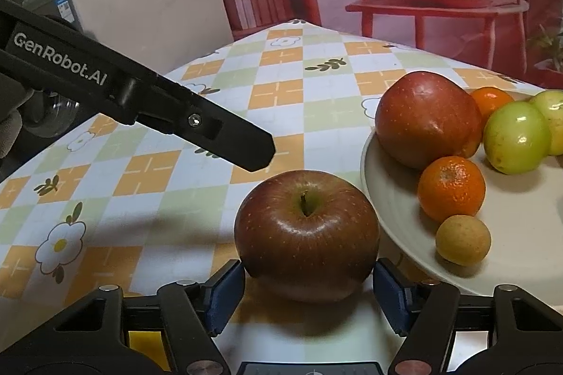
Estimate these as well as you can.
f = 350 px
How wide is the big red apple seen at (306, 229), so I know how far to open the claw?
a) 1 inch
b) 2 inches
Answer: b
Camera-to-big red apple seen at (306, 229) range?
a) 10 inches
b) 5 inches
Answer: b
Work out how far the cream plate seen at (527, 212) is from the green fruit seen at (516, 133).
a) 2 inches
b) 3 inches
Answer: a
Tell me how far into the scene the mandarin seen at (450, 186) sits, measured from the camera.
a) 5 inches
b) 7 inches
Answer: b
